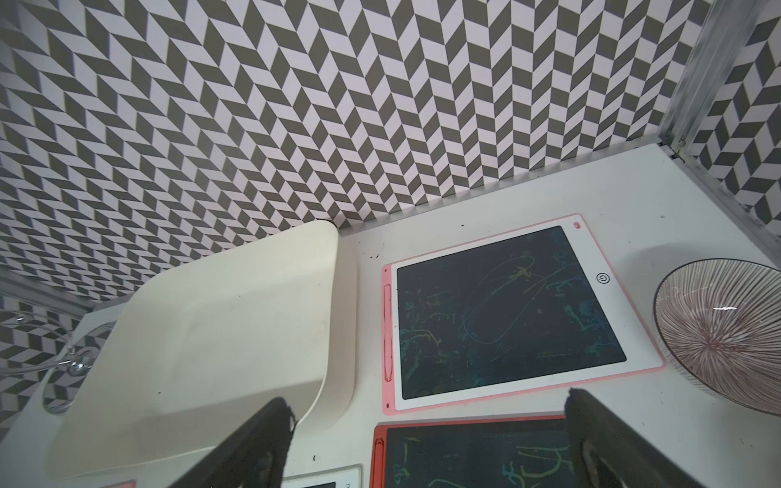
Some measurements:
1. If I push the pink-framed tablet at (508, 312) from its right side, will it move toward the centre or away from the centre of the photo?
Toward the centre
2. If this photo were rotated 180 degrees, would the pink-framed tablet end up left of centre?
Yes
